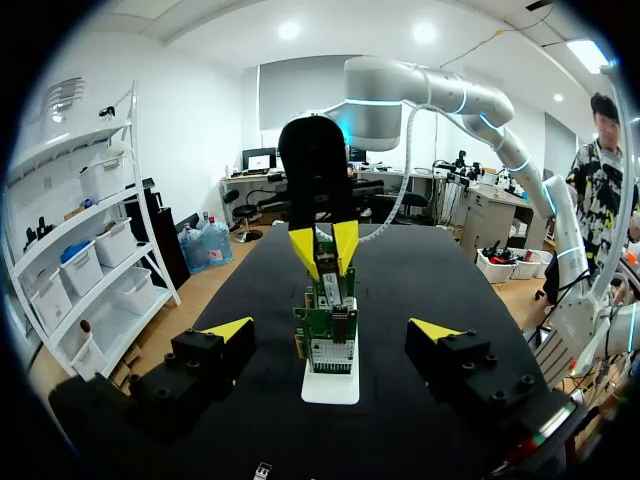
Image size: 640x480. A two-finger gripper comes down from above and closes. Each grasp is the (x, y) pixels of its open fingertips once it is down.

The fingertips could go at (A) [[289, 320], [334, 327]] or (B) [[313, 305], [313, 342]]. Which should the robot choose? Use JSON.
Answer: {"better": "B", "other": "finger_hits_object"}

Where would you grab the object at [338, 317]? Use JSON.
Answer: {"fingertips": [[284, 317], [360, 315]]}

